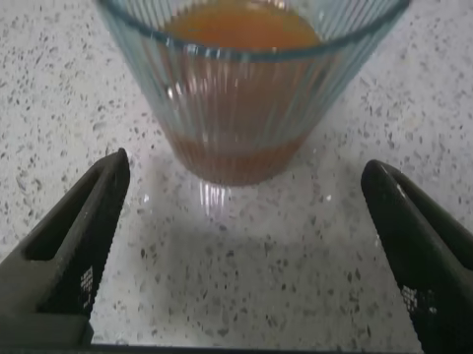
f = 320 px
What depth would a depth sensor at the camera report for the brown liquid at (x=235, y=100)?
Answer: 3.1 inches
